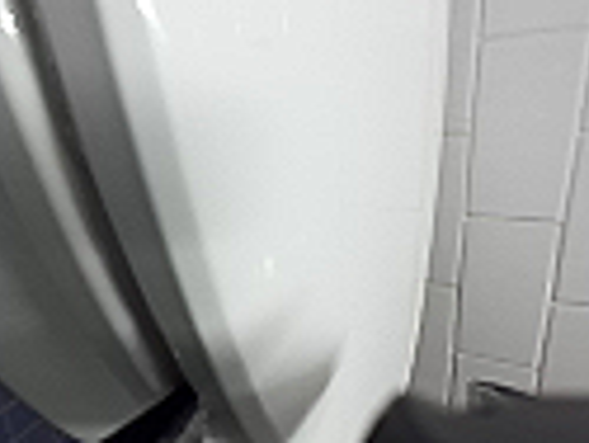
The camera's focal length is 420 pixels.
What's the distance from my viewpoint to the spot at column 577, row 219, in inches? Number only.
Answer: 15.8
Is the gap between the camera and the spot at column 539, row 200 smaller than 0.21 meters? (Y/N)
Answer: N
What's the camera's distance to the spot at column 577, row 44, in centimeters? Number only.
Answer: 36.7
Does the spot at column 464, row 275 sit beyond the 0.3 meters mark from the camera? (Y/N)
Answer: Y
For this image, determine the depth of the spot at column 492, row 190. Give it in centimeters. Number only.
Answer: 42.2
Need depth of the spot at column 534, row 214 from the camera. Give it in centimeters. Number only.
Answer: 41.3
